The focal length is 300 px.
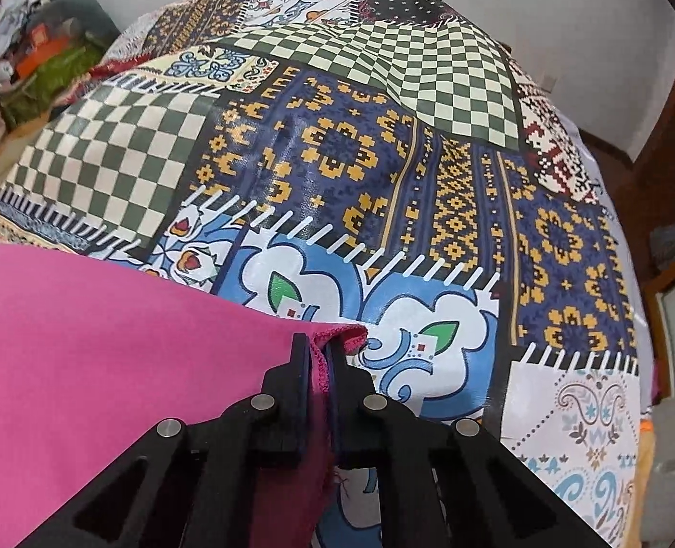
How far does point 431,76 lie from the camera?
0.214 m

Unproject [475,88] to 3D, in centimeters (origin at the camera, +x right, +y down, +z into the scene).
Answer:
(12.3, -15.9, 20.1)

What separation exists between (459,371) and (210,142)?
169 mm

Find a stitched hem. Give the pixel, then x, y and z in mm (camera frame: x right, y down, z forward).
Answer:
(341, 334), at (2, 23, 113)

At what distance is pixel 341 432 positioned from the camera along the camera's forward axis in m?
0.069

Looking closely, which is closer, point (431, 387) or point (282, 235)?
point (431, 387)

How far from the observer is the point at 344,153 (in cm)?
15.1

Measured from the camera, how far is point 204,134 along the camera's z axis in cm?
14.1

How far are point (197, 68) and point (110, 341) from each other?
182 millimetres

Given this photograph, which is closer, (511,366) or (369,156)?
(511,366)

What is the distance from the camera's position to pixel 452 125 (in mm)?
198

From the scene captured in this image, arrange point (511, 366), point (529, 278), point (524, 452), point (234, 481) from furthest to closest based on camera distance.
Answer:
point (529, 278) → point (511, 366) → point (524, 452) → point (234, 481)

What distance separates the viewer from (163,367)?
8.3cm

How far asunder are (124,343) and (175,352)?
2.0cm

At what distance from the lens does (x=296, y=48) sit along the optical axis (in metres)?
0.176

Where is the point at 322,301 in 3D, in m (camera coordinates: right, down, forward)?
(-0.007, 0.012, 0.135)

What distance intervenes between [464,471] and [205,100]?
0.202 meters

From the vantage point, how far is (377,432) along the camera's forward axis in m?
0.069
